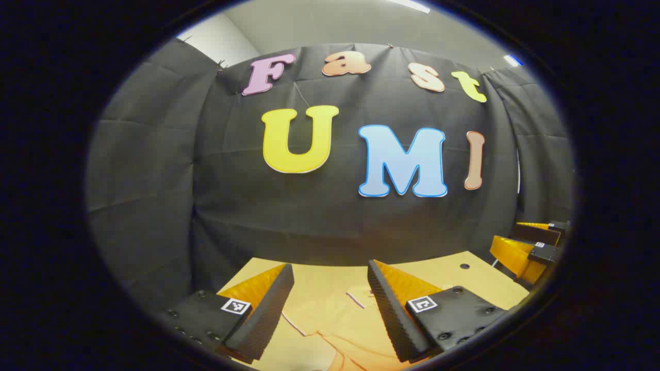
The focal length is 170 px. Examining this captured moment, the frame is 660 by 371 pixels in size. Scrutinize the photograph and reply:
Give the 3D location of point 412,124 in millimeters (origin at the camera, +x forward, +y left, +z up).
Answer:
(684, -405, 359)

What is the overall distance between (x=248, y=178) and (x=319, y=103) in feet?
1.788

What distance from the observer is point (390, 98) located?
687mm

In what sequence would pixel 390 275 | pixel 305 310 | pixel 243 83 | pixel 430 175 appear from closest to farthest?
pixel 390 275
pixel 305 310
pixel 430 175
pixel 243 83

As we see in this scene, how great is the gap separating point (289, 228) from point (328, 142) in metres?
0.470

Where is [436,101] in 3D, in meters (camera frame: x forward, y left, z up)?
(0.655, -0.596, 0.556)

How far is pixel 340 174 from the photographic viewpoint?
2.311 feet

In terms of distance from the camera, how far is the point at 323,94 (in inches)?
28.68

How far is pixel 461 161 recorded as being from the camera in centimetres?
64.6

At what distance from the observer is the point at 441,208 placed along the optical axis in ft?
2.216

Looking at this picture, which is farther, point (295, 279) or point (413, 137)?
point (413, 137)

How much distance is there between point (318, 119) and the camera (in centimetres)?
71.8

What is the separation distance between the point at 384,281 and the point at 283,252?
716mm

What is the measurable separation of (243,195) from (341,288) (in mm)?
643

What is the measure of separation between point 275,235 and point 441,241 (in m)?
0.843

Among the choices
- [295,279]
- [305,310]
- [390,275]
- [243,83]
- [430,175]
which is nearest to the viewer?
[390,275]

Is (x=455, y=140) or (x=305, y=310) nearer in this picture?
(x=305, y=310)

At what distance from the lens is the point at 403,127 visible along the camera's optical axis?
685 millimetres

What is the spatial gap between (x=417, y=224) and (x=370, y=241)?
9.40 inches

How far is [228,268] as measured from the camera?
28.85 inches

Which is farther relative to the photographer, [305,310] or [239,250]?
[239,250]

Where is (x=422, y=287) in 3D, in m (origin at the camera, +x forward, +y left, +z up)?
(0.087, -0.068, -0.082)

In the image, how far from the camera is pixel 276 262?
69.0 centimetres
